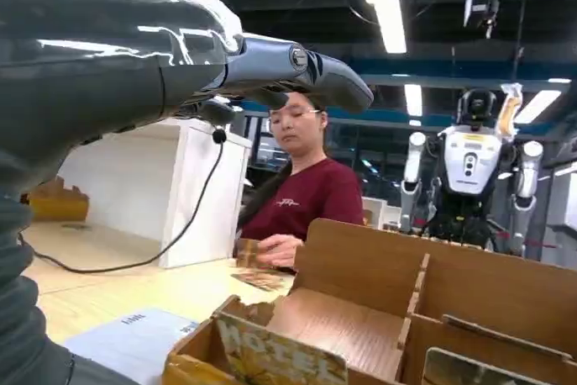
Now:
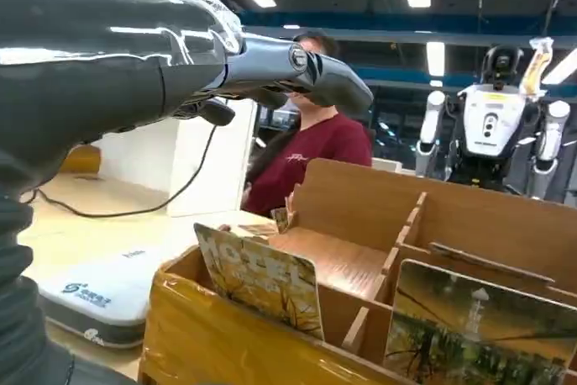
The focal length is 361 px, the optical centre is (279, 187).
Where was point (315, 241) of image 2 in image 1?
[321, 303]
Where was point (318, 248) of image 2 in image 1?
[324, 310]
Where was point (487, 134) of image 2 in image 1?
[468, 173]
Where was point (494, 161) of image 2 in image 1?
[476, 199]
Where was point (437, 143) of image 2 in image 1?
[420, 181]
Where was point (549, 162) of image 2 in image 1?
[528, 199]
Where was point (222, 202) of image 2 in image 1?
[213, 249]
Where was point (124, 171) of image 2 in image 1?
[113, 217]
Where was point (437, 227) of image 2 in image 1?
[441, 288]
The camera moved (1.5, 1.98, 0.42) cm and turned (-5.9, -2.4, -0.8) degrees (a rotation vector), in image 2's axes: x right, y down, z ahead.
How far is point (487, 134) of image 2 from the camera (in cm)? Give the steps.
In image 1: (468, 173)
Lens distortion: small
Corrected for the turn = (468, 173) rotated by (5.9, 2.4, 0.8) degrees = (490, 138)
Disparity in y = 138 - 134 = 4 px, too small to triangulate
Depth by eye ≈ 174.5 cm
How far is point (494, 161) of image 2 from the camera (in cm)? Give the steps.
In image 1: (476, 199)
Lens distortion: small
Corrected for the turn = (476, 199) rotated by (5.9, 2.4, 0.8) degrees = (496, 165)
Disparity in y = 165 - 161 = 4 px, too small to triangulate
Depth by eye ≈ 177.8 cm
